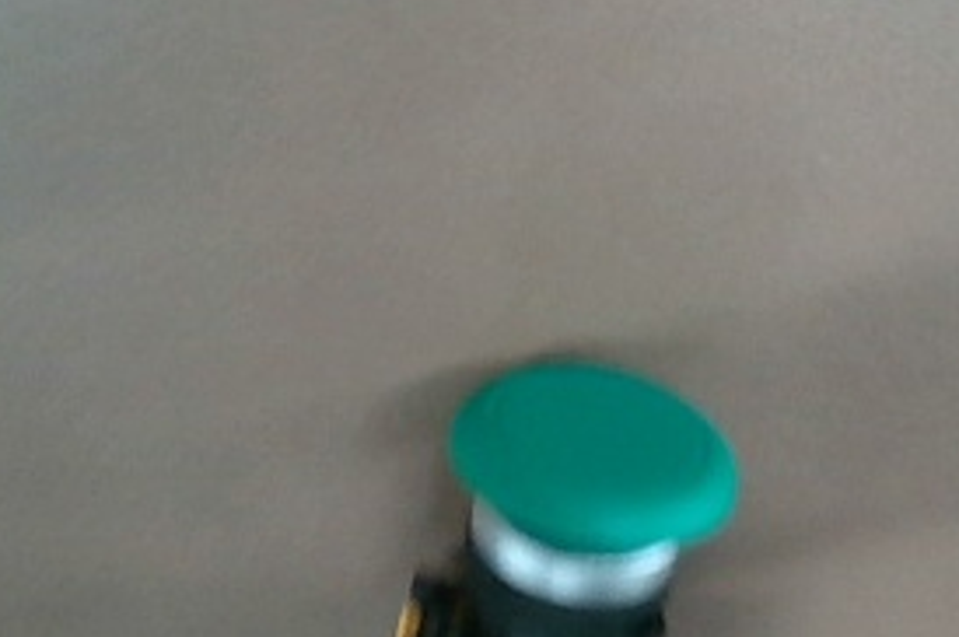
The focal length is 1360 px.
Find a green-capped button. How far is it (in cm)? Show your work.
Pixel: (586, 453)
Endpoints: (454, 436), (737, 483)
Apparent size = √((737 − 454)² + (483 − 436)²) = 287 px
Real size ≈ 3.8 cm
Depth = focal length × real size / apparent size = 1360 × 3.8 / 287 = 18.0 cm
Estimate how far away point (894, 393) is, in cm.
19.8
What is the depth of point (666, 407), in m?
0.189
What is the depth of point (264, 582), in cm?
21.0
